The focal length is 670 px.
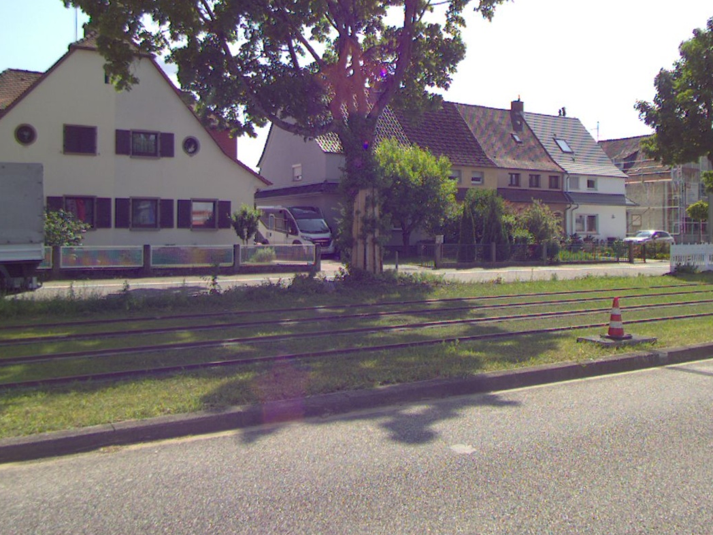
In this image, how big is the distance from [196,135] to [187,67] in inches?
501

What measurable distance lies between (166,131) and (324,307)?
18437mm

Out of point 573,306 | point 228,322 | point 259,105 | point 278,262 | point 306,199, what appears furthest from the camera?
point 306,199

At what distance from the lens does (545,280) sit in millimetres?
18731

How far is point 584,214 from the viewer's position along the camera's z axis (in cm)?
4942

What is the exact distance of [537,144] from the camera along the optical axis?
159 feet

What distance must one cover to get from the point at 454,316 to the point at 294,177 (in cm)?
2983

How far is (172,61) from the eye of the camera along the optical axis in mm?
17744

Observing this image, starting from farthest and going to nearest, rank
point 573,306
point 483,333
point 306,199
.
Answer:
point 306,199 > point 573,306 > point 483,333

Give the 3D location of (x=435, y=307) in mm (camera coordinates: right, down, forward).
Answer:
(1519, 738, 12935)

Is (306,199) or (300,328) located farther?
(306,199)

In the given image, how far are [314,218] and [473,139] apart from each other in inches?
581

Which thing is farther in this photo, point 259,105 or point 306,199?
point 306,199

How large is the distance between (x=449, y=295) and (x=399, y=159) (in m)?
19.8

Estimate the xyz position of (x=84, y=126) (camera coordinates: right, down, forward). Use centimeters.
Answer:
(-1106, -547, 2670)

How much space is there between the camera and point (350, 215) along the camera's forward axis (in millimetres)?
17971

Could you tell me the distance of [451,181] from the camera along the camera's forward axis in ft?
138

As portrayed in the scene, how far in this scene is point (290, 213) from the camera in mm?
34770

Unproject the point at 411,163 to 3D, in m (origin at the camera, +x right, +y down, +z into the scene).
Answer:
(2.90, -5.33, 35.16)

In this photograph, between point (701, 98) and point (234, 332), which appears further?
point (701, 98)

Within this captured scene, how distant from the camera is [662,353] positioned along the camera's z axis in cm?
839

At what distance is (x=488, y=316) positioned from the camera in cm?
1164

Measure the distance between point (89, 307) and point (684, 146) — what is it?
22.8 m
